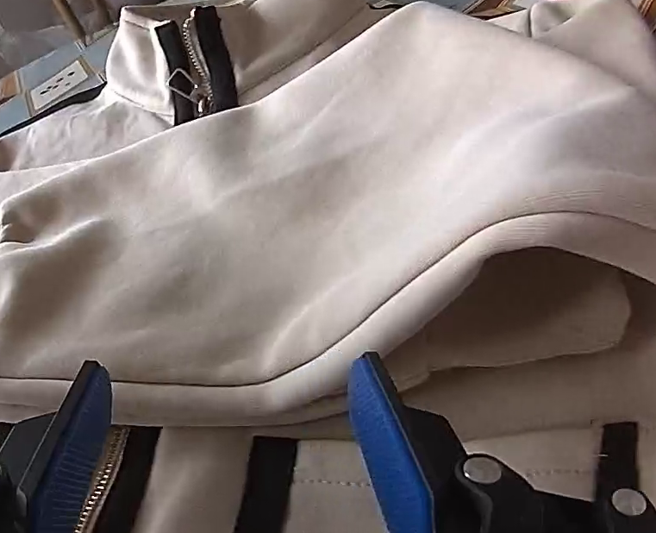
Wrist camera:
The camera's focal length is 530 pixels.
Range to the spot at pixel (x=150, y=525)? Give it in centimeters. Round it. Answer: 15cm.
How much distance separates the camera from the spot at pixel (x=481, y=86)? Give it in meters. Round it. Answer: 0.18m.
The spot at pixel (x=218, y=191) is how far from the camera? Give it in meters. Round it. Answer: 0.23m.
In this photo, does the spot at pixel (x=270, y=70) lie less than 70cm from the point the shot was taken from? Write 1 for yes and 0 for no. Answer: 1
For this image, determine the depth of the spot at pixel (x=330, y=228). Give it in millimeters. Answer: 197mm.
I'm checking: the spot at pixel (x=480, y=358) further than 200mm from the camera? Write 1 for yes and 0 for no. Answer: 0
